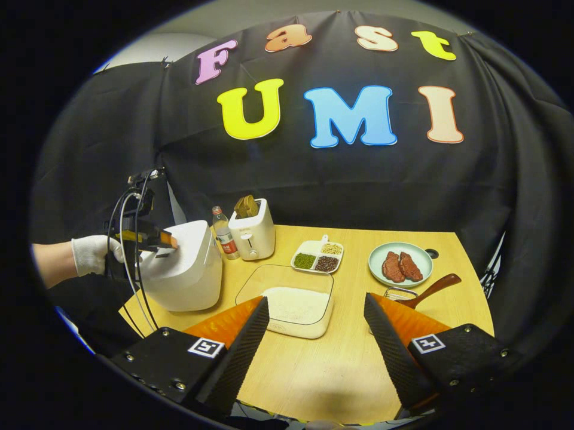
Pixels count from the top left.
the surface at <167, 279> distance from viewpoint: 37.3 cm
the surface at <302, 89> distance from viewpoint: 62.4 cm
viewer distance to the surface at <256, 243>: 61.0 cm
the surface at <198, 152> distance from lens: 88.5 cm
